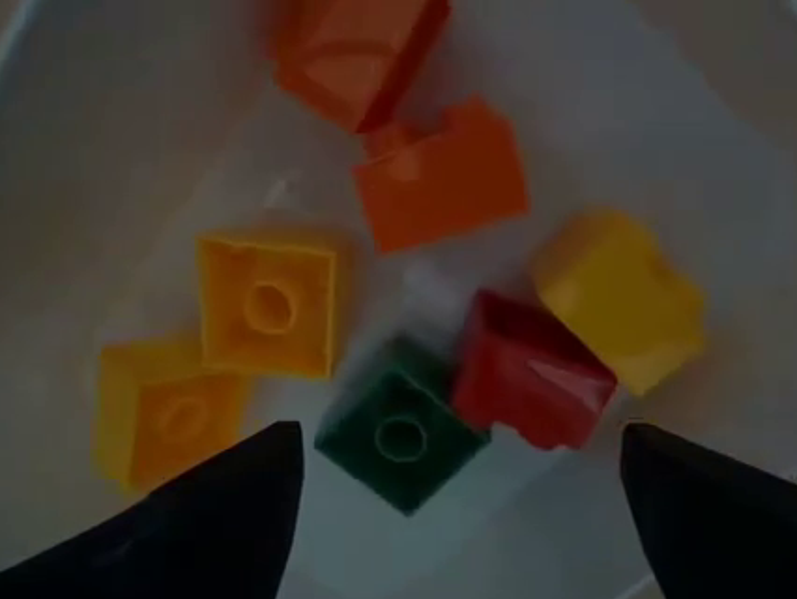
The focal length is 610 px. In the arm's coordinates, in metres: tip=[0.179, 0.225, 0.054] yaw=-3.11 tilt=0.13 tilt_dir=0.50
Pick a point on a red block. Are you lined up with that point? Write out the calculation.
Red block: at (536, 384)
Where the gripper would land: (473, 369)
Error right in the image: about 0.014 m
Error up in the image: about -0.001 m
Image right, in the arm's axes = (cos(yaw), sin(yaw)) = (cos(-3.11), sin(-3.11)) = (-1.000, -0.032)
Image up, in the arm's axes = (-sin(yaw), cos(yaw)) = (0.032, -1.000)
Move = error right * image right + error up * image up = 0.014 * (-1.000, -0.032) + (-0.001) * (0.032, -1.000) = (-0.014, 0.001) m
New position = tip + move = (0.179, 0.225) + (-0.014, 0.001) = (0.165, 0.226) m
Distance to move = sqrt((-0.014)^2 + 0.001^2) = 0.014 m
Lined up (within 0.02 m)? 0.014 < 0.02, so yes
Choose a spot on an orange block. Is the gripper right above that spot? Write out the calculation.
Orange block: at (438, 180)
Where the gripper would land: (473, 369)
Error right in the image: about -0.009 m
Error up in the image: about 0.041 m
Image right, in the arm's axes = (cos(yaw), sin(yaw)) = (cos(-3.11), sin(-3.11)) = (-1.000, -0.032)
Image up, in the arm's axes = (-sin(yaw), cos(yaw)) = (0.032, -1.000)
Move = error right * image right + error up * image up = -0.009 * (-1.000, -0.032) + 0.041 * (0.032, -1.000) = (0.010, -0.041) m
New position = tip + move = (0.179, 0.225) + (0.010, -0.041) = (0.189, 0.184) m
Distance to move = sqrt(0.010^2 + (-0.041)^2) = 0.042 m
Lined up (within 0.02 m)? 0.042 >= 0.02, so no
